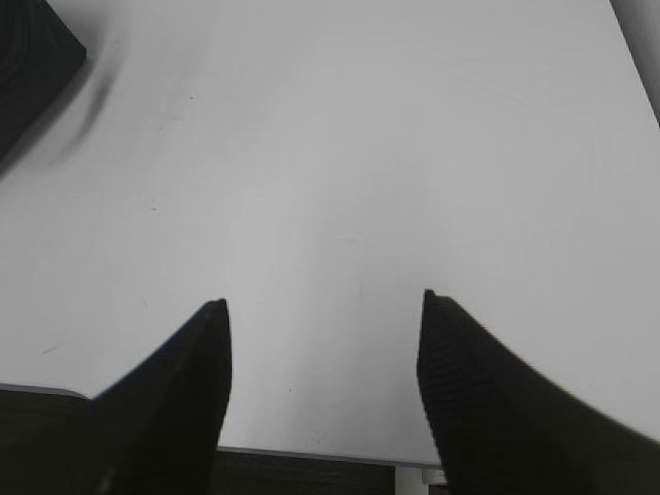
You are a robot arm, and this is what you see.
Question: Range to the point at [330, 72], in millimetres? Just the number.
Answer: 508

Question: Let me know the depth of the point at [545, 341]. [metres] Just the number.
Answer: 0.36

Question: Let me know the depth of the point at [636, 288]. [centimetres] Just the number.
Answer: 38

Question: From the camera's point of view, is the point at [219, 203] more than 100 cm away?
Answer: No

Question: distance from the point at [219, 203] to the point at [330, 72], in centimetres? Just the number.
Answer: 19

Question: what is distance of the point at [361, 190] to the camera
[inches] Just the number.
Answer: 17

